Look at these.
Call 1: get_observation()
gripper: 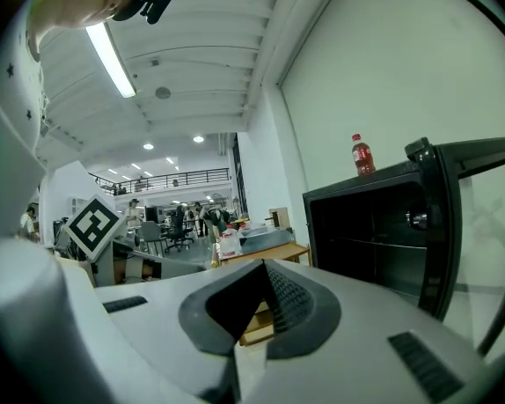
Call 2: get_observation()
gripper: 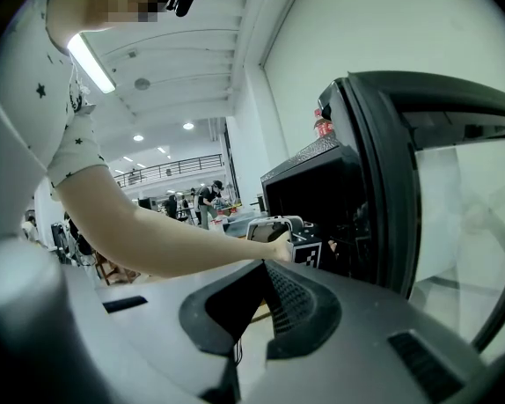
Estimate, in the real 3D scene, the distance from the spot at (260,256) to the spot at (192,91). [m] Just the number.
2.57
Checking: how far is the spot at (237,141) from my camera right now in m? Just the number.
2.32
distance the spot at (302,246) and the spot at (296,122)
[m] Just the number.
1.10
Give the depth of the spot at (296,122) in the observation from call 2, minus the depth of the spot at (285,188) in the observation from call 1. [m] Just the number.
-0.31
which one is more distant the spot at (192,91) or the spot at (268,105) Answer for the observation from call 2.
spot at (192,91)
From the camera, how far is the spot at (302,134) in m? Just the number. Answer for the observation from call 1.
1.17
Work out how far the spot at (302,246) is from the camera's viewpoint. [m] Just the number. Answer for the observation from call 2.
0.17
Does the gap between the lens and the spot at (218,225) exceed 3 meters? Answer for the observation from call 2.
no
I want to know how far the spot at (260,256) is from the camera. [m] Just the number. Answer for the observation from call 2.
0.19
